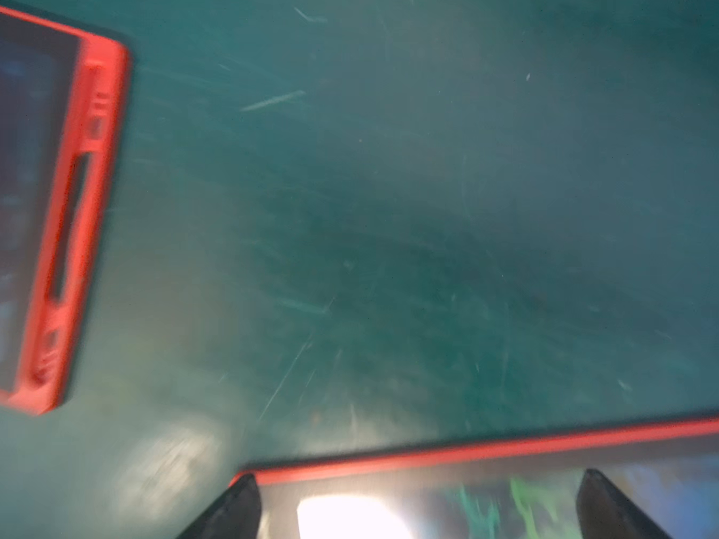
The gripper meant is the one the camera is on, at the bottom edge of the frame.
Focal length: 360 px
Q: Where does the tablet located at (12, 83) sit laterally compared with the fingertips, in metres? Use signs: + is right.
A: -0.162
Q: How much does the wrist need to advance for the fingertips to be even with the tablet located at (12, 83), in metres?
A: 0.100
